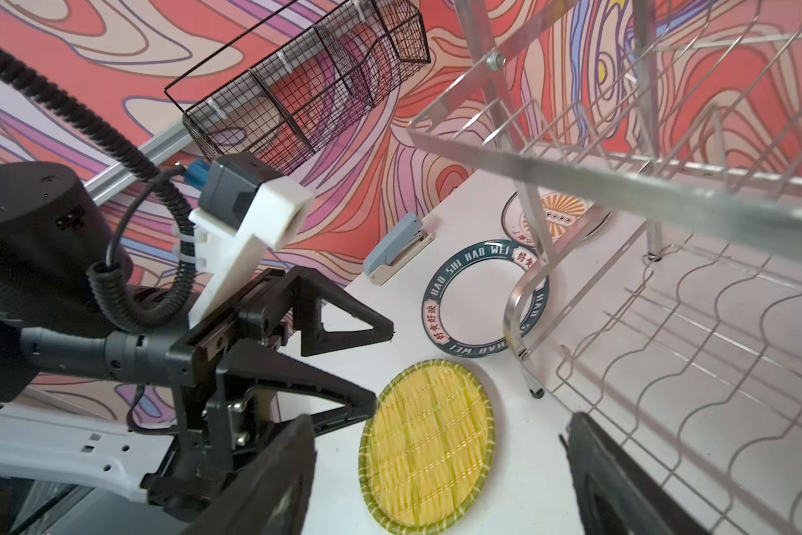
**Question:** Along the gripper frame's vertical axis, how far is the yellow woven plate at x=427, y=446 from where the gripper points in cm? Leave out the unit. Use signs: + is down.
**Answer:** +28.9

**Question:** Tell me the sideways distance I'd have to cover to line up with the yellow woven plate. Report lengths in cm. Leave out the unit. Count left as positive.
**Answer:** +0.7

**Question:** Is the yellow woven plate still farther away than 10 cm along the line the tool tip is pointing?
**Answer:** yes

